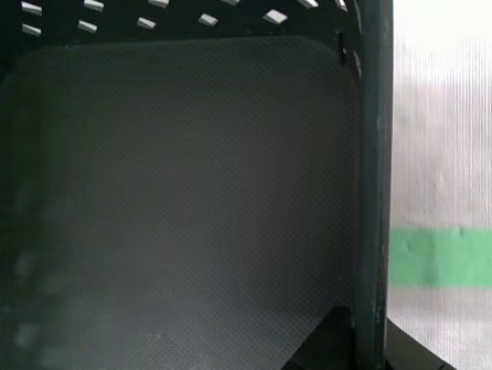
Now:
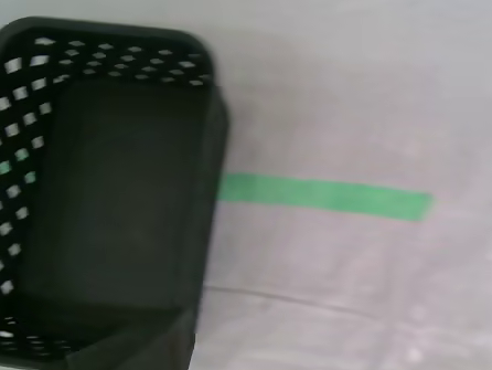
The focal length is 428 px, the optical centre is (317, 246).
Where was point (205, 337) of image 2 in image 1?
out of view
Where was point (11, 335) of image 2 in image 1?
out of view
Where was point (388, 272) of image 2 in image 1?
out of view
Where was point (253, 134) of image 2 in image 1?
[417, 143]
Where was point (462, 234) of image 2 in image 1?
out of view
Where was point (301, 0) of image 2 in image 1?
out of view
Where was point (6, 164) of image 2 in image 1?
out of view
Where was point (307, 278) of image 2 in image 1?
out of view
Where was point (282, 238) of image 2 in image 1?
out of view
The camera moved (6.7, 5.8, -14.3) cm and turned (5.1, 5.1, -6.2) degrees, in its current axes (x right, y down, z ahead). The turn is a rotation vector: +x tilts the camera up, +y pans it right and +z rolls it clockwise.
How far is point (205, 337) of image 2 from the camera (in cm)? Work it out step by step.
In image 1: out of view, so can't triangulate
Estimated depth ≈ 27.4 cm
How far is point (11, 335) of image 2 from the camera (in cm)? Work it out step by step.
In image 1: out of view, so can't triangulate
Estimated depth ≈ 25.5 cm
